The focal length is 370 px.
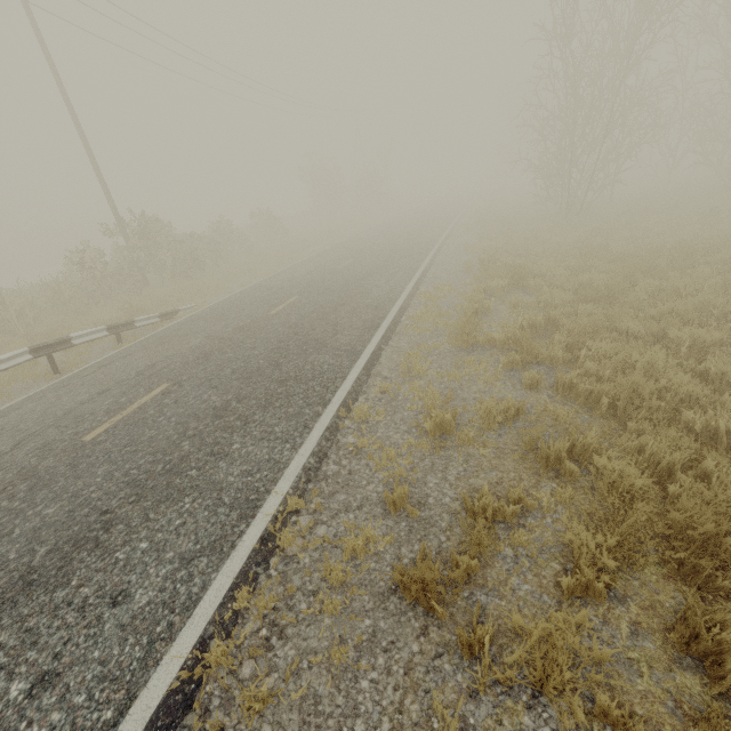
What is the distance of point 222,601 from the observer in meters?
3.18

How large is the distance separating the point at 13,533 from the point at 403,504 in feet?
14.3

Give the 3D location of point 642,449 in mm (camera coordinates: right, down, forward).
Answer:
(3256, 987, 4297)

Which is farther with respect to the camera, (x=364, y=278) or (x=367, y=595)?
(x=364, y=278)

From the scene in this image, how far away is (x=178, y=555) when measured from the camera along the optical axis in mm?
3607

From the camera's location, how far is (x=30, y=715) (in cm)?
256

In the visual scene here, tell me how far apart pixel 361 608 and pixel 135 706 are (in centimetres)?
170

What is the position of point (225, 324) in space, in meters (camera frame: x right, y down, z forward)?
(-3.95, -1.14, 10.31)

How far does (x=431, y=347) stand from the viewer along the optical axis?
7609 millimetres

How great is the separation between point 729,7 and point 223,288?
26.8 m

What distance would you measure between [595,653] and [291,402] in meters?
4.73

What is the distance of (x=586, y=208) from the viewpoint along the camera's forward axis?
18.3 m

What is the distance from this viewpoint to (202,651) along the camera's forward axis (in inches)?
113

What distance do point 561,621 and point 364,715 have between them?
1.47 m

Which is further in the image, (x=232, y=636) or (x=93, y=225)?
(x=93, y=225)

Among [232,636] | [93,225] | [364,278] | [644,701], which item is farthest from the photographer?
[93,225]

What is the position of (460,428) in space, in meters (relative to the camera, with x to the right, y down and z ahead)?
(1.25, 0.83, 4.81)

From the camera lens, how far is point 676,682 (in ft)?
7.97

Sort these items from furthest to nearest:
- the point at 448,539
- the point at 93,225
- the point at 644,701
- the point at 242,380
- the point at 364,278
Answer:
1. the point at 93,225
2. the point at 364,278
3. the point at 242,380
4. the point at 448,539
5. the point at 644,701

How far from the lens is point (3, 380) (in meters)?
9.44

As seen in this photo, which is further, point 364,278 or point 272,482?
point 364,278
